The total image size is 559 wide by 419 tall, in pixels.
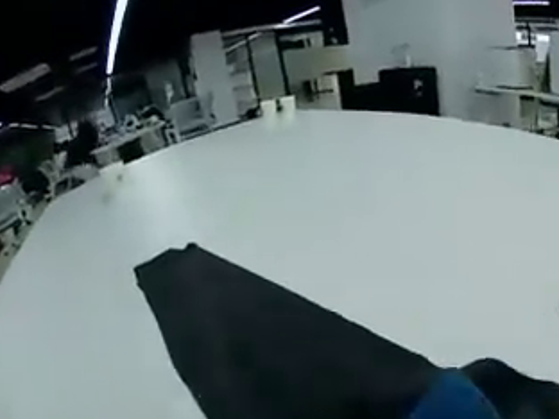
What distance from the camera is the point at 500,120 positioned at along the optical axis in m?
2.469

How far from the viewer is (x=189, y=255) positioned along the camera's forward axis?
43.5cm

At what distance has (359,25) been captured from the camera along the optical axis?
2835 mm

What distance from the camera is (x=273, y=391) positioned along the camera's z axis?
212 millimetres

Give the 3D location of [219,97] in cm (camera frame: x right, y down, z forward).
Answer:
(-95.1, -177.8, 568.6)

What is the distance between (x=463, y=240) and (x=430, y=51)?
2443 millimetres

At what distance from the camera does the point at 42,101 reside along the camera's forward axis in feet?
15.514

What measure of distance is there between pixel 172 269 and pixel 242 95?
5794 millimetres

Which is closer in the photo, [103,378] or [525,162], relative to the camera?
[103,378]

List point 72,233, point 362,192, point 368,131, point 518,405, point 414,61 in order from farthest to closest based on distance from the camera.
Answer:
point 414,61, point 368,131, point 72,233, point 362,192, point 518,405

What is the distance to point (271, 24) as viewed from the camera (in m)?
5.557

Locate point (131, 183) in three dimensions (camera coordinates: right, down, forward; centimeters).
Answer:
(-41.8, -9.3, 102.1)

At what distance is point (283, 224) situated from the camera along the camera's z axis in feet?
1.513

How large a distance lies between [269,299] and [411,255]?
137 millimetres

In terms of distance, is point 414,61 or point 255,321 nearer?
point 255,321

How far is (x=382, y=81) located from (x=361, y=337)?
2600mm

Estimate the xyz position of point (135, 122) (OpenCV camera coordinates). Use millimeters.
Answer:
(-1988, -1294, 4907)

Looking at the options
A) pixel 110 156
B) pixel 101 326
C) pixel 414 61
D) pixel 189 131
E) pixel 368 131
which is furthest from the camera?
pixel 189 131

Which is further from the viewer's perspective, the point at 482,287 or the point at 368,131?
the point at 368,131

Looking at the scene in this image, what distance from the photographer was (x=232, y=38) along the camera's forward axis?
558.1 cm

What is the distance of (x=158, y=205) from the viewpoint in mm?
705

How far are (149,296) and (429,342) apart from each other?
0.275m

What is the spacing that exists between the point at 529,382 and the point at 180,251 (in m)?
0.391
